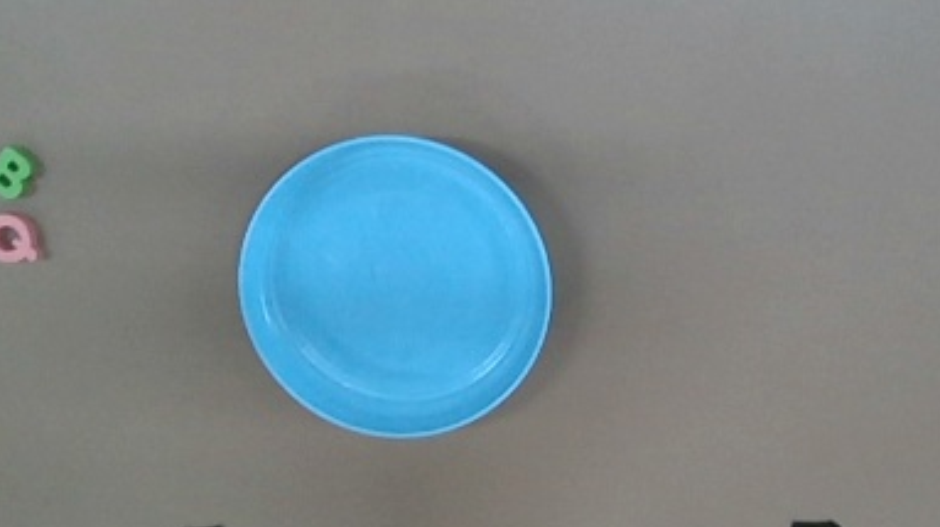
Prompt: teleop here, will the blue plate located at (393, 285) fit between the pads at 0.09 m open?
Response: No.

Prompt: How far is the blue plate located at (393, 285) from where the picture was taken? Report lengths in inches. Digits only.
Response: 24

